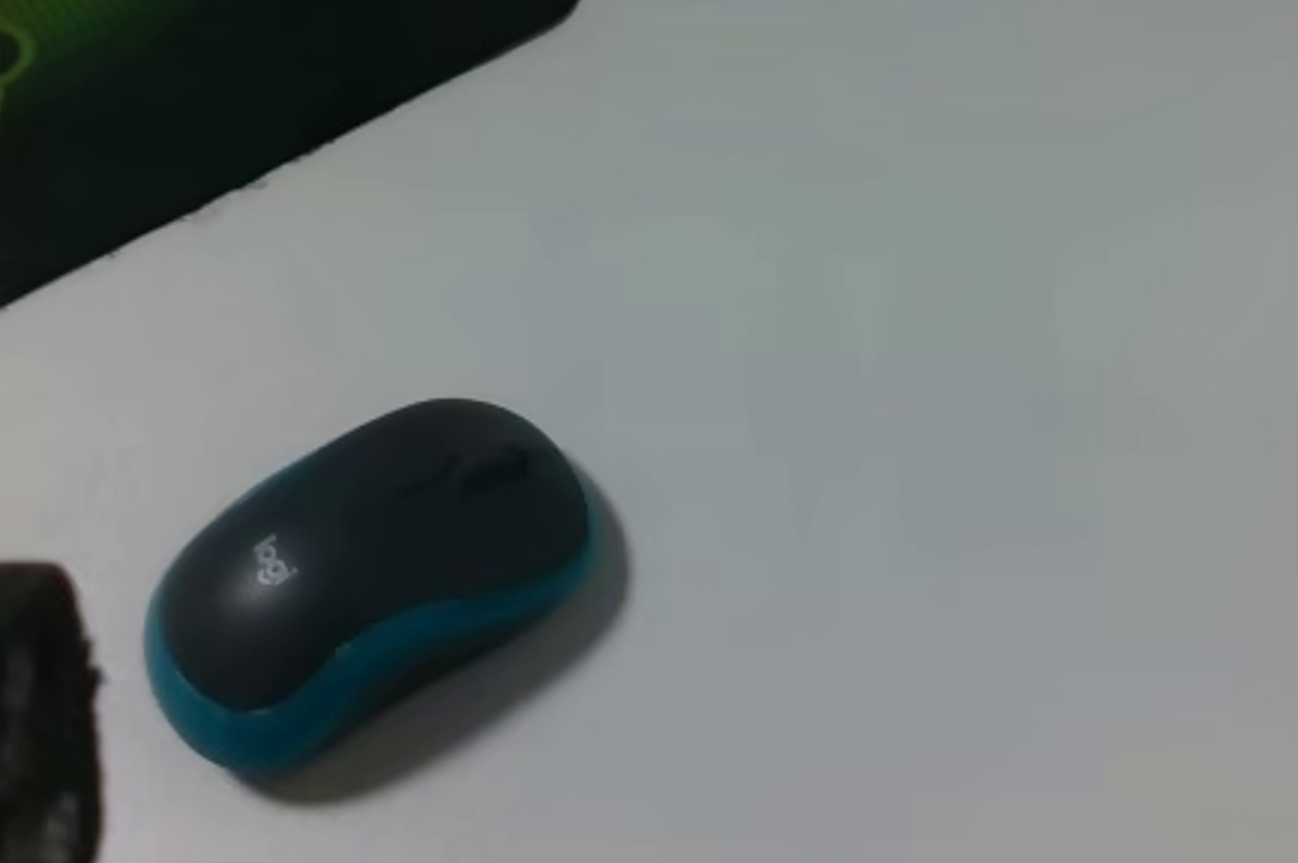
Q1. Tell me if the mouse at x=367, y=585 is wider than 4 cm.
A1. Yes

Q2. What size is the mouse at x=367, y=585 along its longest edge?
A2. The actual length of the mouse at x=367, y=585 is close to 9.7 cm.

